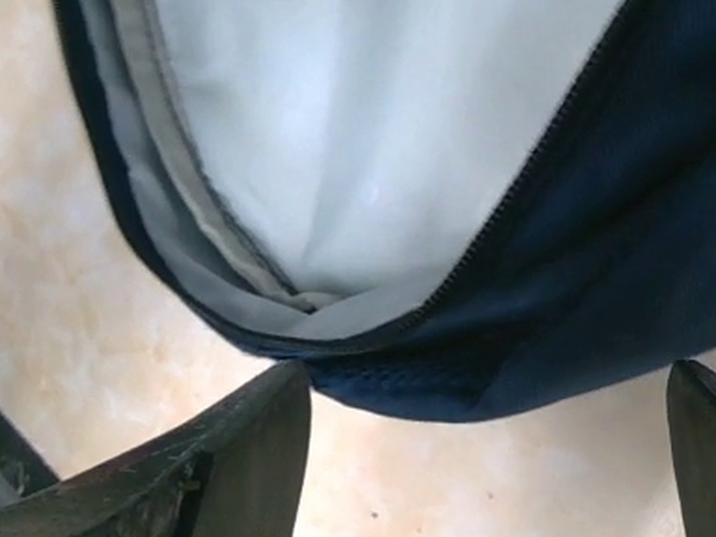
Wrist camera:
### The point at [254, 86] is how far from the camera (inches)?
10 inches

### I need to know: is the point at [183, 392] nearer the camera than the point at [638, 316] is? Return a boolean.
false

### Determine whether the point at [472, 38] is positioned farther from the camera than the point at [43, 394]. Return a boolean.
false

